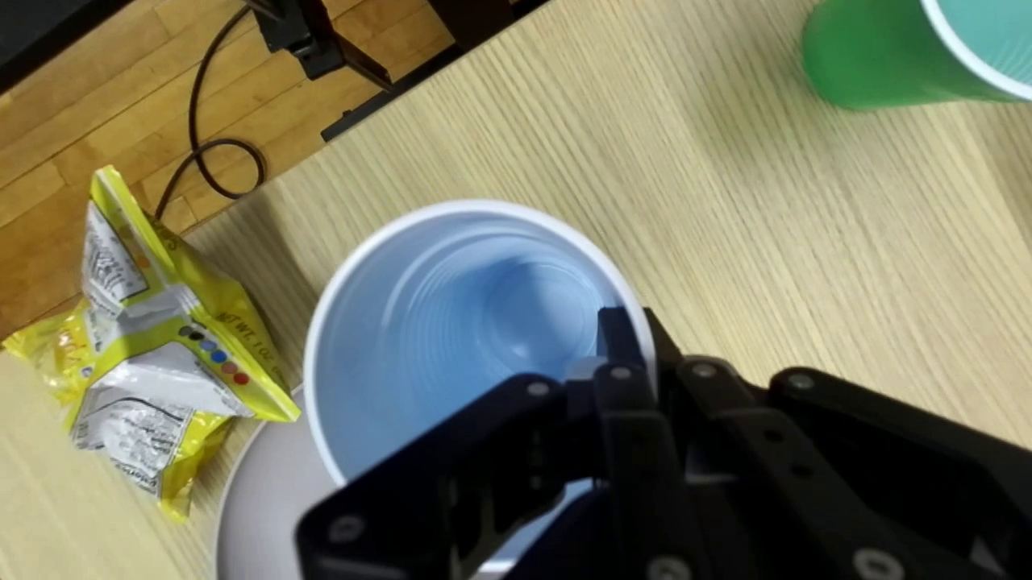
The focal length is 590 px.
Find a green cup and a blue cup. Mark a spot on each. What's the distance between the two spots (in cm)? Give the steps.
Green cup: pixel (897, 53), depth ~ 18.6 cm
Blue cup: pixel (463, 299), depth ~ 23.6 cm
Offset in the image plane ~ 16.1 cm
Depth offset = 23.6 - 18.6 = 5.0 cm
Distance = sqrt(offset in the image plane**2 + depth offset**2) = sqrt(16.1**2 + 5.0**2) = 16.9 cm
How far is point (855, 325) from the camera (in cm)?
28.4
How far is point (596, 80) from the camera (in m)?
0.277
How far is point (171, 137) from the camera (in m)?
1.060
